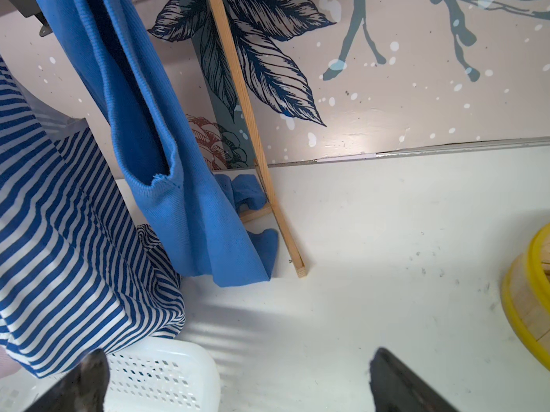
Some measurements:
> what move, relative to the hand itself, reaches the white perforated basket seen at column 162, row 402
Use millimetres. Use signs: + is right and up and forward.
[-85, -219, +109]
